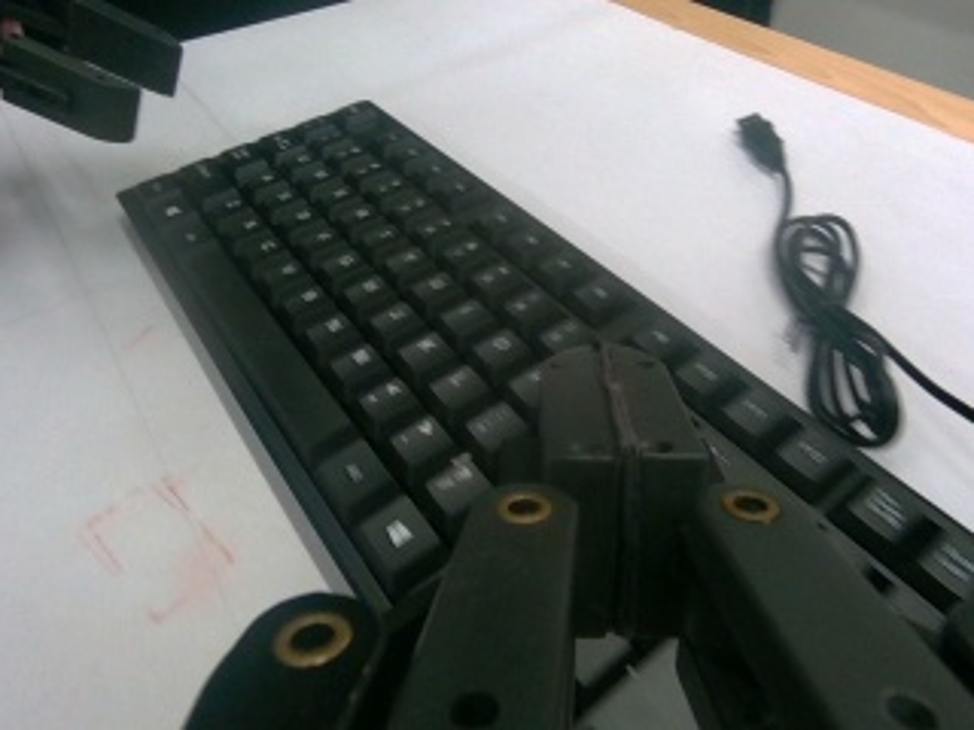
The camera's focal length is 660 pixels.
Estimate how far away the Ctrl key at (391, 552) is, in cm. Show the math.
Real size: about 1.7 cm
Opposite edges: (371, 567), (428, 525)
Size in pixels = sqrt((428 - 371)^2 + (567 - 525)^2) = 71 px
Distance = focal length * real size / size in pixels = 660 * 1.7 / 71 = 15.8 cm
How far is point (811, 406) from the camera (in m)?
0.21
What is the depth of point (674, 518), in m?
0.08
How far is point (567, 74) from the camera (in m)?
0.40
